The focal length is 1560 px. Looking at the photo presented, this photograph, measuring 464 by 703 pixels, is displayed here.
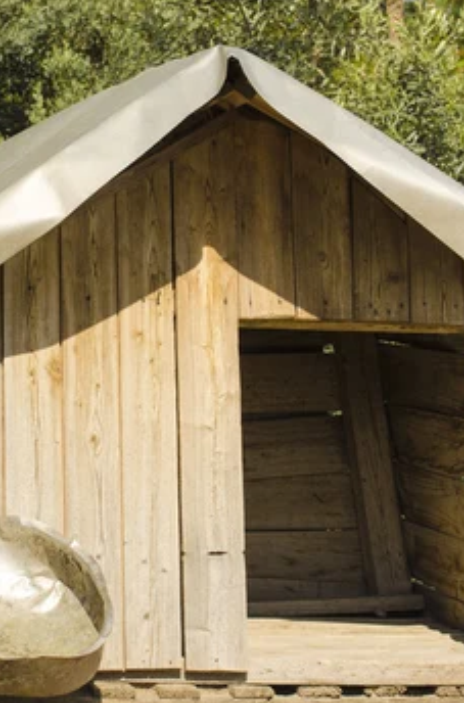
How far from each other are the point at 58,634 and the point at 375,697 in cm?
139

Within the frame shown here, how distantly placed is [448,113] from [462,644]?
14.7 feet

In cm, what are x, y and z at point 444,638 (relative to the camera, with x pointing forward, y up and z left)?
(733, -133, -98)

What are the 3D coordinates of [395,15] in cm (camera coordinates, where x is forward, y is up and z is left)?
(1647, 357, -174)

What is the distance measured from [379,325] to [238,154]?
3.15ft

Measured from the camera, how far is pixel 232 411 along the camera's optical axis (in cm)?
637

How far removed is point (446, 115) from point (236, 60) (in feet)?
15.6

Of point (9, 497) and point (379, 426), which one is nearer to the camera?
point (9, 497)

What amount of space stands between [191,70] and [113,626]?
216cm

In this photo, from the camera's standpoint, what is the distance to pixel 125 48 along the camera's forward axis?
11916 mm

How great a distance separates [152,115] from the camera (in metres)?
5.93

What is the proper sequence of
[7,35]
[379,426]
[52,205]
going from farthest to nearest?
[7,35] → [379,426] → [52,205]

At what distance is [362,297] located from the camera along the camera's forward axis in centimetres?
659

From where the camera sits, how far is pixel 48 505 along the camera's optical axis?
6.12 meters

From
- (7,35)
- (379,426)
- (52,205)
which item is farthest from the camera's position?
(7,35)

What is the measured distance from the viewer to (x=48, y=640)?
5876 mm

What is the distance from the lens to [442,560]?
8.09 m

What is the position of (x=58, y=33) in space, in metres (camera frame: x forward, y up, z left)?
(11.94, 2.46, 1.34)

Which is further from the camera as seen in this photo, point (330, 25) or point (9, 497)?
point (330, 25)

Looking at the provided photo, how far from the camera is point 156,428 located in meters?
6.31

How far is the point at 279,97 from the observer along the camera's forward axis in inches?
235

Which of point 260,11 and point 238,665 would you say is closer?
point 238,665

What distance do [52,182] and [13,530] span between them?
52.2 inches
